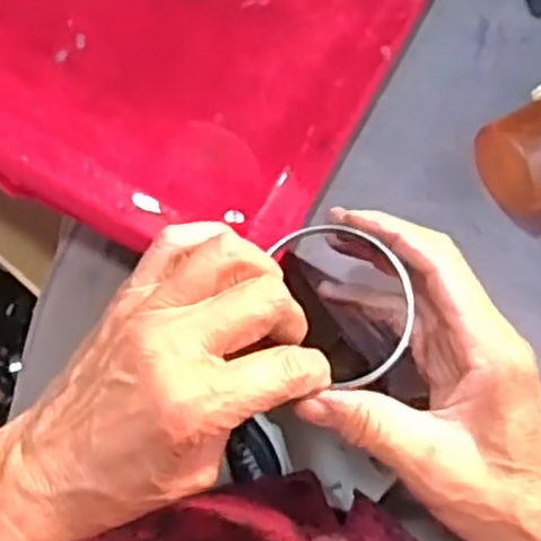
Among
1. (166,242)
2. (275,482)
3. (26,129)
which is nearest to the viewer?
(166,242)

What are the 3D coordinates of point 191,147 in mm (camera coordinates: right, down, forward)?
(-45, -71, 423)

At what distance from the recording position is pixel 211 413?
11.12 inches

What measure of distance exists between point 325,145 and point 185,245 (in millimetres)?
141

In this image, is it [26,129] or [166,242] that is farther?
[26,129]

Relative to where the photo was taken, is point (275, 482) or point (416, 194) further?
point (275, 482)

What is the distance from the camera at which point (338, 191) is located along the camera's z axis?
431 millimetres

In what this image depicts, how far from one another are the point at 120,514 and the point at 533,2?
0.375m

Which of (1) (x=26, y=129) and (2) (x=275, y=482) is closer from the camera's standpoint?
(1) (x=26, y=129)

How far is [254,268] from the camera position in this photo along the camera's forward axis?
0.306m

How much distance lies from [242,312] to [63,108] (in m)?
0.197

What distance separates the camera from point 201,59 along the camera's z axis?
0.432 metres

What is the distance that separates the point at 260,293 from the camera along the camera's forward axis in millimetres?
302

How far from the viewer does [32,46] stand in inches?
16.81

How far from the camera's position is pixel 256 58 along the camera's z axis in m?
0.432

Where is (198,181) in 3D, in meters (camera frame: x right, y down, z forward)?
(-0.041, -0.051, 0.420)

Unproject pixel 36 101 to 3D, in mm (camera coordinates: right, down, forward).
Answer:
(-135, -98, 423)

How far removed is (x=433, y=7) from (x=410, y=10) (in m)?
0.023

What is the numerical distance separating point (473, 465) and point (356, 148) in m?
0.186

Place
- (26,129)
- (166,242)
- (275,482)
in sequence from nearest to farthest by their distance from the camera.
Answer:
(166,242) → (26,129) → (275,482)

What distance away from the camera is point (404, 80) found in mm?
449

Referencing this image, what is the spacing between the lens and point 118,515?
0.304 meters

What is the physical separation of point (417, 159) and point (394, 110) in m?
0.032
